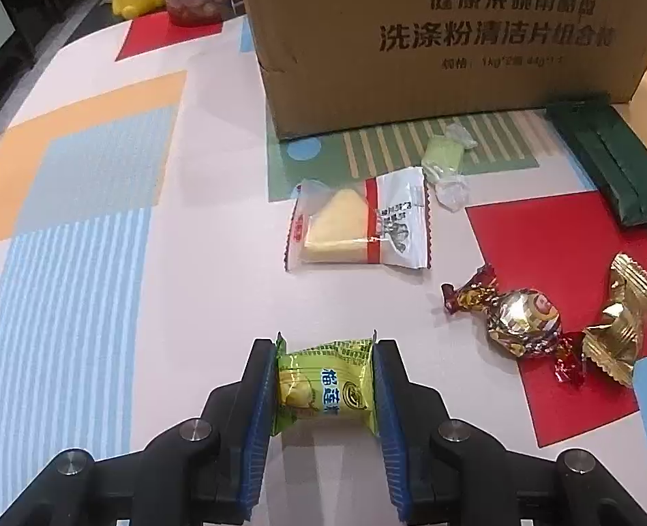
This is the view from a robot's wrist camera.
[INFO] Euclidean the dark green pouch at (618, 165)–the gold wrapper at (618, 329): 9.7 cm
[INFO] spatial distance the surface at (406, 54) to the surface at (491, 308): 11.4 cm
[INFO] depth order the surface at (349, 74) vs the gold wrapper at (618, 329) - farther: the surface at (349, 74)
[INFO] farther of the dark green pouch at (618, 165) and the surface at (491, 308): the dark green pouch at (618, 165)
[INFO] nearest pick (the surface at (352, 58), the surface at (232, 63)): the surface at (352, 58)
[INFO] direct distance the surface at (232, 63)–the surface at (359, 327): 20.6 cm
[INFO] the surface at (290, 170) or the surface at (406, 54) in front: the surface at (406, 54)
